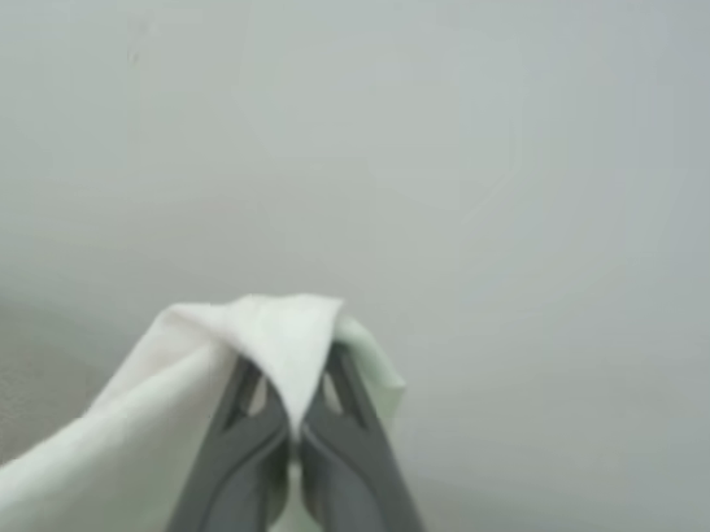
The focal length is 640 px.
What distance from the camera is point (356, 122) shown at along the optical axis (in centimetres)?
56.8

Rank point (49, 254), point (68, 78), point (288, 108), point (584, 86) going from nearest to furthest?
point (584, 86)
point (288, 108)
point (68, 78)
point (49, 254)

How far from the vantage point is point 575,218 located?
533 mm

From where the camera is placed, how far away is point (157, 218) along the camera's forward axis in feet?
2.24

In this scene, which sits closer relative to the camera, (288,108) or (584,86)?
(584,86)

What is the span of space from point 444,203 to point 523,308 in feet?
0.38

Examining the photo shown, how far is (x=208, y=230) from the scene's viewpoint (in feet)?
2.18

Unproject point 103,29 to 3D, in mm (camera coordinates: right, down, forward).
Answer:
(-254, -240, 626)

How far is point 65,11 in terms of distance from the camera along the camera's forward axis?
2.080 ft

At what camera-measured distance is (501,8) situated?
1.640 ft

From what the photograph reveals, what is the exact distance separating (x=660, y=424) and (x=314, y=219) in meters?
0.36

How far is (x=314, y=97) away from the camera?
574 mm

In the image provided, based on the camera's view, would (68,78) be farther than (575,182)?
Yes

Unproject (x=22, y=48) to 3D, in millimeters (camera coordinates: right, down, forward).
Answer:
(-364, -240, 670)

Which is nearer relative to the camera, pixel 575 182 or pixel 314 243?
pixel 575 182

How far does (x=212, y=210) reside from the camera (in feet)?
2.15

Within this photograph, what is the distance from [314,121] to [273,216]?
10.5 cm

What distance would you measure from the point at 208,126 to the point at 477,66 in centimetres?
26.2

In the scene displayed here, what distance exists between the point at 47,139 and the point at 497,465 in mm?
609

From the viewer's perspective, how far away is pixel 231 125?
61.3 centimetres

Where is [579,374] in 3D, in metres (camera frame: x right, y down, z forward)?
(0.197, 0.096, 0.575)

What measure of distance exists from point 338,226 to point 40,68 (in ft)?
1.24

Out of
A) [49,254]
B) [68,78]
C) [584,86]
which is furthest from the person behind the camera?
[49,254]
